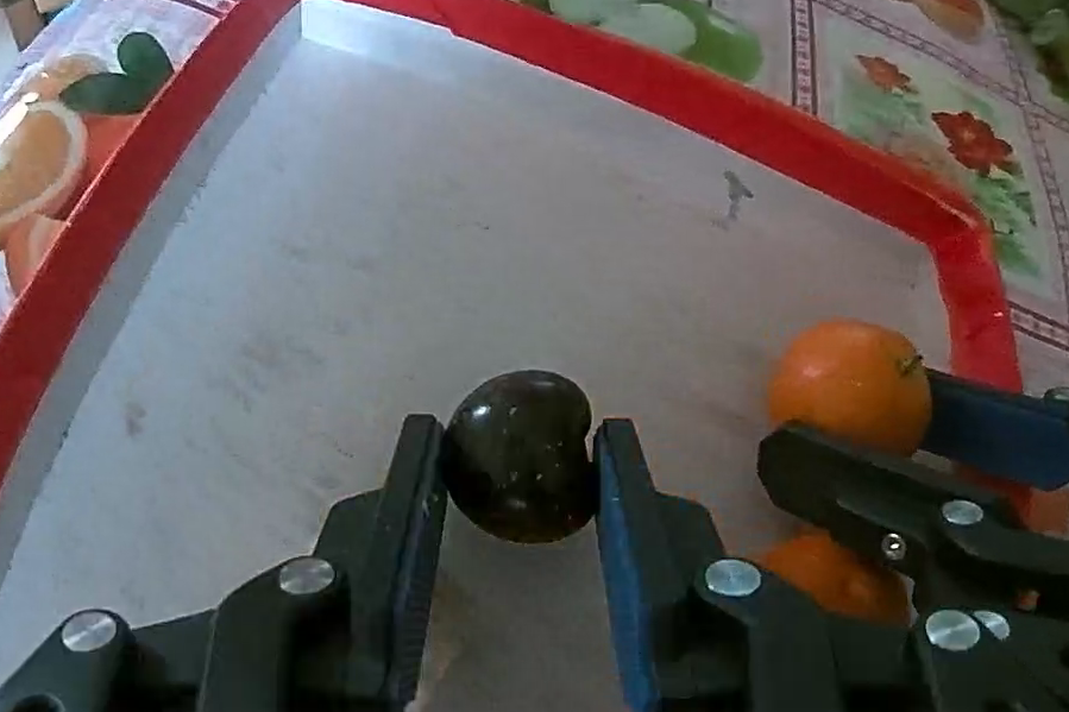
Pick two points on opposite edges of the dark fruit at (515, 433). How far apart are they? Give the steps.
Physical size ≈ 2.8 cm
Opposite edges: (510, 374), (526, 542)
Size in pixels = √((526 − 510)² + (542 − 374)²) = 169 px
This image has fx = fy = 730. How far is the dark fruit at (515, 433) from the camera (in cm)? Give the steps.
Distance = focal length × physical size ÷ size in pixels = 730 × 2.8 ÷ 169 = 12.1 cm
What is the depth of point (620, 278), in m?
0.165
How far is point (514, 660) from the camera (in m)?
0.117
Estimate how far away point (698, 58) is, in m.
0.218
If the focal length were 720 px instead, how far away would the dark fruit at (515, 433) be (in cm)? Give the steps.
Distance = focal length × physical size ÷ size in pixels = 720 × 2.8 ÷ 169 = 11.9 cm
